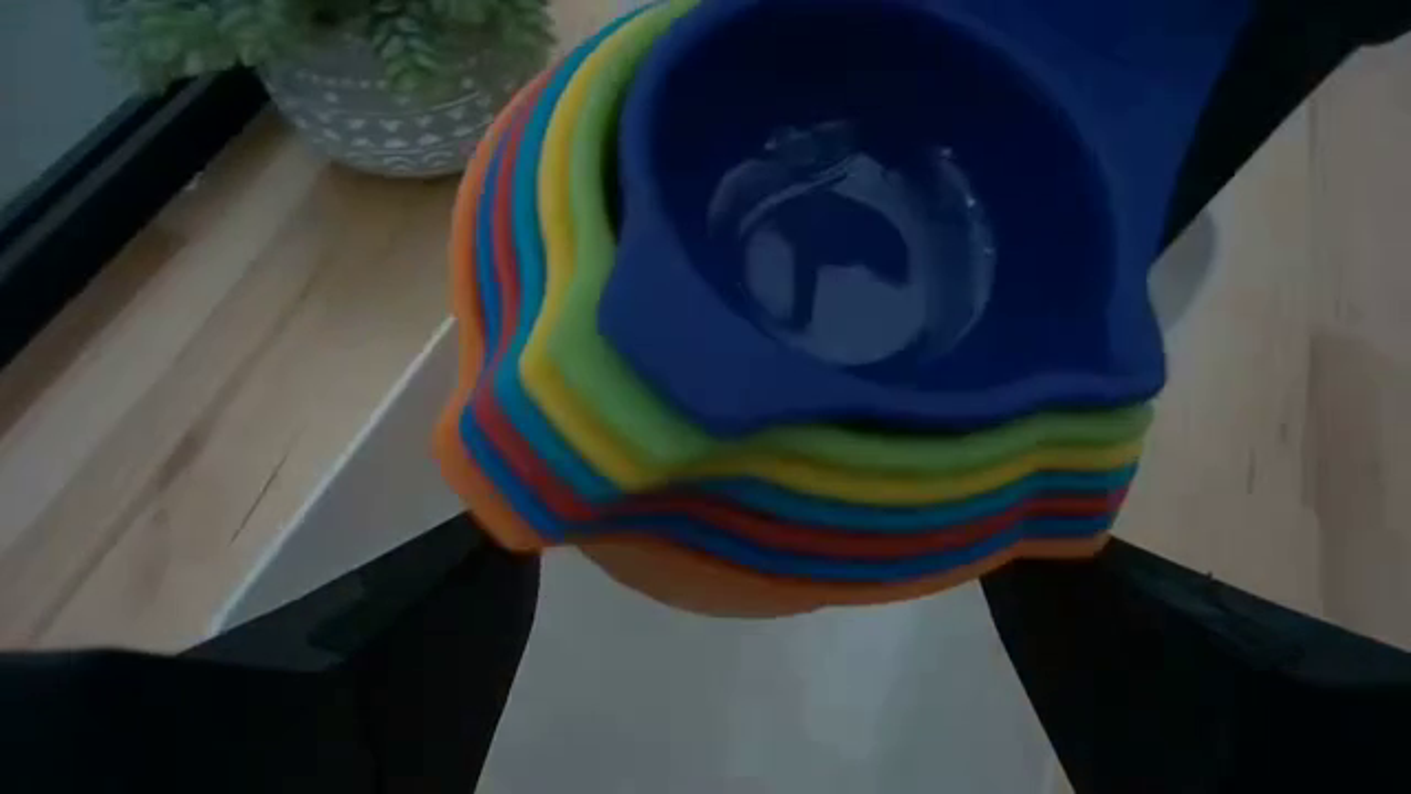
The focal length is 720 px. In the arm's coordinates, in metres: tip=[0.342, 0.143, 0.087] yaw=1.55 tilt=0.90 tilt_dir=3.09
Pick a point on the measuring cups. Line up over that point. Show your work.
Measuring cups: pixel (816, 331)
Spot straight below the gripper: (738, 658)
Gap right in the image ≈ 0.001 m
Gap up in the image ≈ 0.009 m
Image right, in the arm's axes = (cos(yaw), sin(yaw)) = (cos(1.55), sin(1.55)) = (0.021, 1.000)
Image up, in the arm's axes = (-sin(yaw), cos(yaw)) = (-1.000, 0.021)
Move = gap right * image right + gap up * image up = 0.001 * (0.021, 1.000) + 0.009 * (-1.000, 0.021) = (-0.009, 0.001) m
Goal = tip + move = (0.342, 0.143) + (-0.009, 0.001) = (0.333, 0.144) m
Length of the move = sqrt((-0.009)^2 + 0.001^2) = 0.009 m
Lined up before the move (within 0.02 m)? 0.009 < 0.02, so yes
